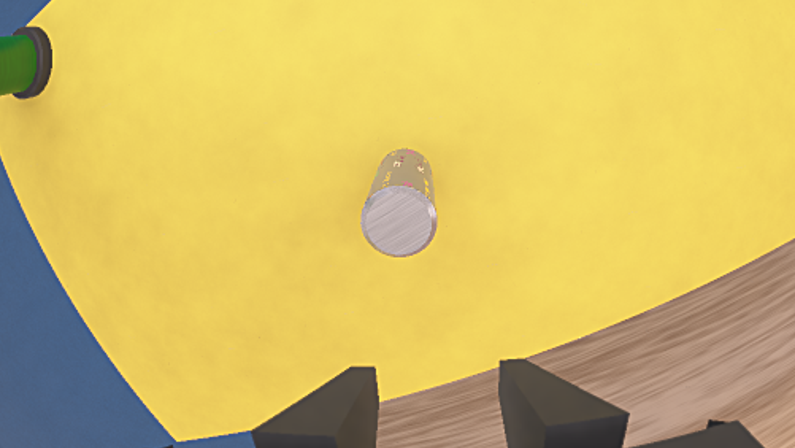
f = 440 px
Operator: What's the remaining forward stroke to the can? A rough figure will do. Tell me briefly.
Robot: Approx. 182 millimetres.
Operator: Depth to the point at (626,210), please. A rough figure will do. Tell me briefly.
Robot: Approximately 441 millimetres.
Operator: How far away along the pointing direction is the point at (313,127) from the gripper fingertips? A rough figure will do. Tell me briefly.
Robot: About 307 millimetres along the axis.
